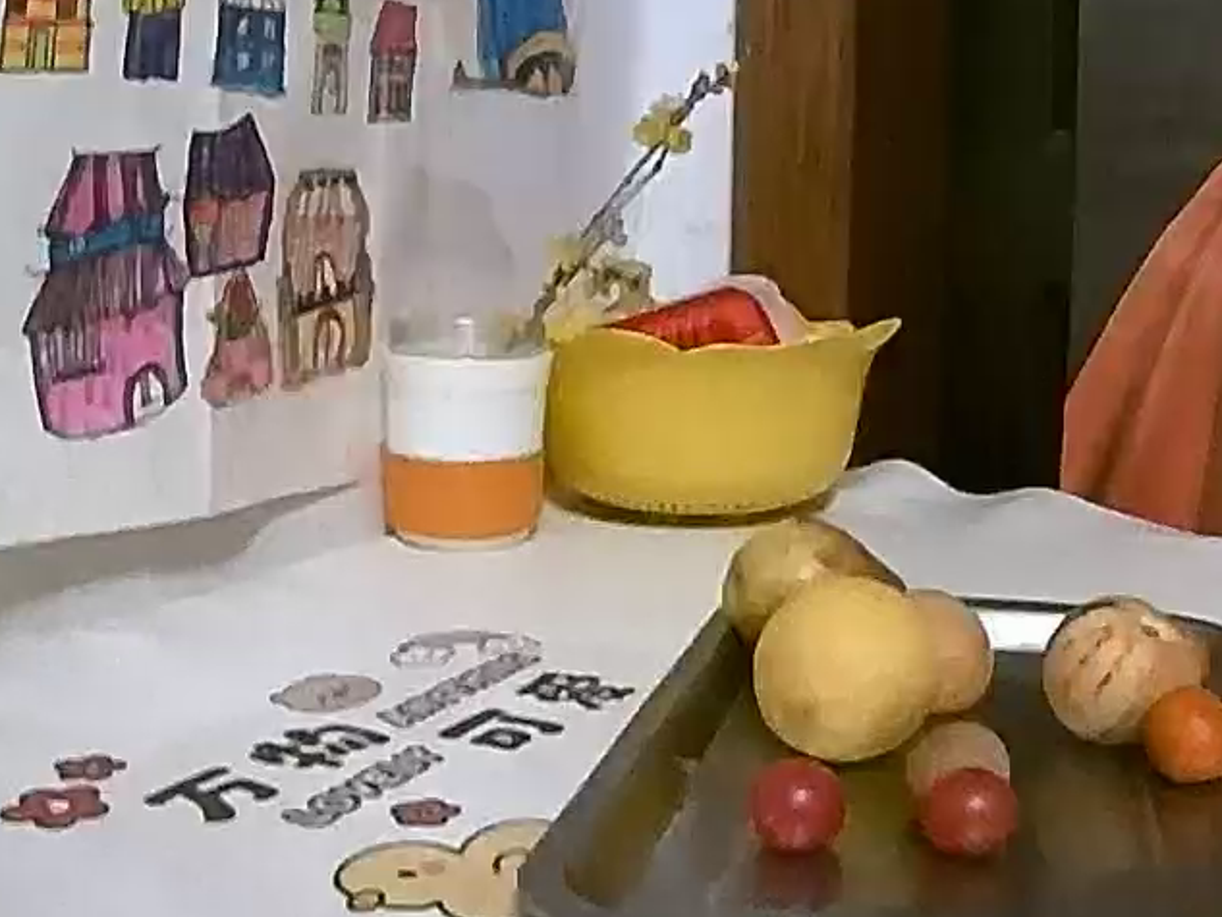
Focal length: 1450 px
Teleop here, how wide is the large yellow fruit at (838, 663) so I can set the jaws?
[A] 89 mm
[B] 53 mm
B
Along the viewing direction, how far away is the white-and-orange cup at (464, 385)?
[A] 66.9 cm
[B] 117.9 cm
A
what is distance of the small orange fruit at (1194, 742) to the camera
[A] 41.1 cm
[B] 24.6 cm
A
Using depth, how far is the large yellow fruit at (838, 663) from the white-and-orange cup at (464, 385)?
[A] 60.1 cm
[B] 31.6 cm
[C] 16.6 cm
B
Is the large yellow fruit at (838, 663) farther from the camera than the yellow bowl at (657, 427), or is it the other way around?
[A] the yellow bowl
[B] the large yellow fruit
A
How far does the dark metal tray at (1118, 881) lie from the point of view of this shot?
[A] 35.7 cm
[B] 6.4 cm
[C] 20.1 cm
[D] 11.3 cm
A
